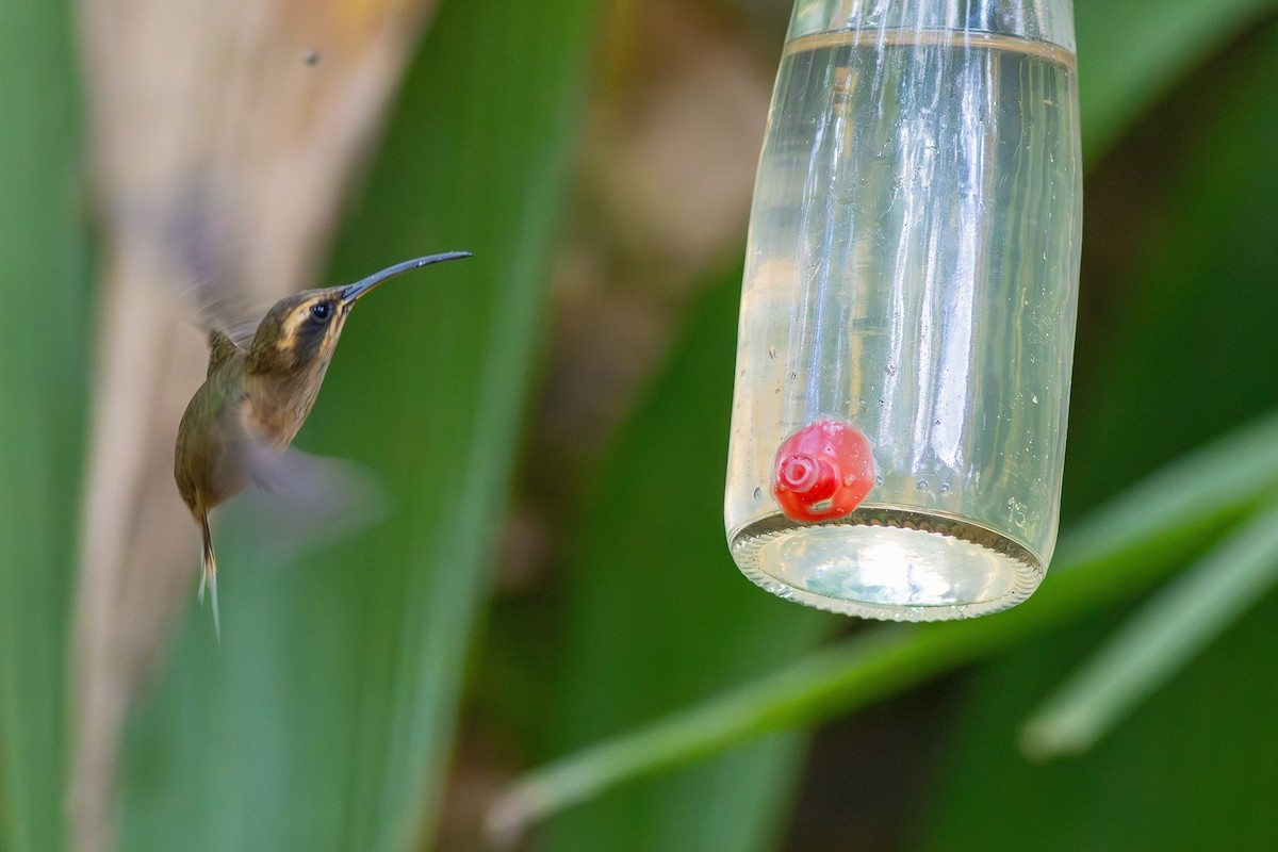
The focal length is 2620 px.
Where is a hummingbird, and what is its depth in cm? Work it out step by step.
Position in the image: (261, 402)
Edges: (199, 596), (445, 251)
Size in pixels = √((445 − 199)² + (596 − 251)²) = 424 px
True size ≈ 9.4 cm
Distance from the camera = focal length × true size ÷ size in pixels = 2620 × 9.4 ÷ 424 = 58.1 cm
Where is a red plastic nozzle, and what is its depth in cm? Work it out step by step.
Position in the image: (823, 472)
Edges: (782, 511), (863, 435)
Size in pixels = √((863 − 782)² + (511 − 435)²) = 111 px
True size ≈ 2.3 cm
Distance from the camera = focal length × true size ÷ size in pixels = 2620 × 2.3 ÷ 111 = 54.3 cm
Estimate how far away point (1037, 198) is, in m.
0.598
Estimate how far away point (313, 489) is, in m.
0.528
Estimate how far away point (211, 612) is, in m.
0.765
